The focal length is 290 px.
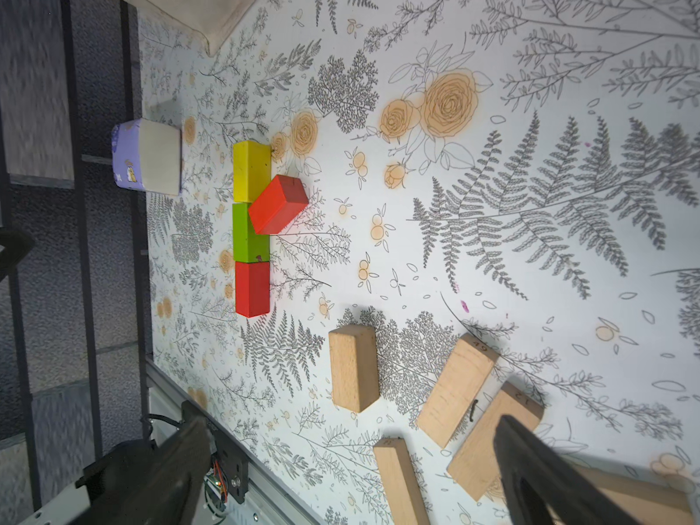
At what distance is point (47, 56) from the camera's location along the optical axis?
485 mm

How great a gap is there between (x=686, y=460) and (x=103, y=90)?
838 millimetres

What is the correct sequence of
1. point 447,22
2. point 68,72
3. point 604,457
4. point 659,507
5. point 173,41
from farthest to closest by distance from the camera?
point 68,72 > point 173,41 > point 447,22 > point 604,457 > point 659,507

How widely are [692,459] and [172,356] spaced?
654mm

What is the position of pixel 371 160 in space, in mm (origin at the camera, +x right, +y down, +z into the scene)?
(18, -79, 245)

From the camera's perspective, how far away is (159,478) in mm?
70

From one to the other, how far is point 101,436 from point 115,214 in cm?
43.2

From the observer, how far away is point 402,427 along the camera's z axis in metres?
0.24

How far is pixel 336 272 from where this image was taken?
27.8 cm

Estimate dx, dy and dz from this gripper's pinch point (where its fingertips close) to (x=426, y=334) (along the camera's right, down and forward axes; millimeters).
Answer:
(59, 0, 130)

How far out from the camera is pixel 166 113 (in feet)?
1.62

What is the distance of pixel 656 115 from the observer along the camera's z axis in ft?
0.47

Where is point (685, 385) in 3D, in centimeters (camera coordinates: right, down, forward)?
(16.2, 5.5, 14.3)

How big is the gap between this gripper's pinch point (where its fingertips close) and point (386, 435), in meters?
0.18

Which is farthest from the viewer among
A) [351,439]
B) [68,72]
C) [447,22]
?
[68,72]

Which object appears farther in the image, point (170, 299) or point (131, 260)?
point (131, 260)

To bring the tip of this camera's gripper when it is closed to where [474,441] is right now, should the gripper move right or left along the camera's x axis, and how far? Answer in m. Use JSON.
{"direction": "right", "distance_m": 0.082}

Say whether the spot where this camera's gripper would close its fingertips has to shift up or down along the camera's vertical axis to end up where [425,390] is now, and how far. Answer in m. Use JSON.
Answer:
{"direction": "down", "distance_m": 0.041}

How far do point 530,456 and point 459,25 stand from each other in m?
0.23

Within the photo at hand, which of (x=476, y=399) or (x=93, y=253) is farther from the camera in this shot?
(x=93, y=253)

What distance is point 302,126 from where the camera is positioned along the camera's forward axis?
29.5 cm

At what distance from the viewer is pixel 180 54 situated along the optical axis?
1.466 ft

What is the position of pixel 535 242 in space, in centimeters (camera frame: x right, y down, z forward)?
(11.1, -1.1, 17.7)

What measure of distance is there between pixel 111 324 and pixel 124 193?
0.819ft

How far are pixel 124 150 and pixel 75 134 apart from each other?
16.5 centimetres

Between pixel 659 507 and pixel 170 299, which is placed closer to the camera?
pixel 659 507

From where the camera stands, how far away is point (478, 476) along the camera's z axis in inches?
7.59
